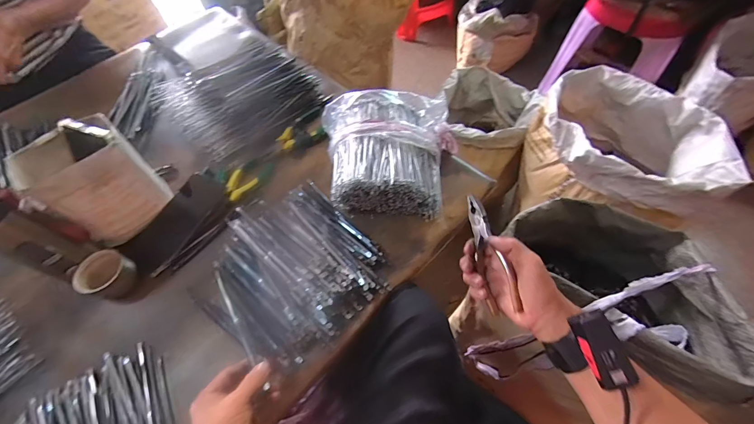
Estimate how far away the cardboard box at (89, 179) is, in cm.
49.2
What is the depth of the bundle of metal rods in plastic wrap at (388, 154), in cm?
55.7
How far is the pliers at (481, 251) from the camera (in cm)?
42.6
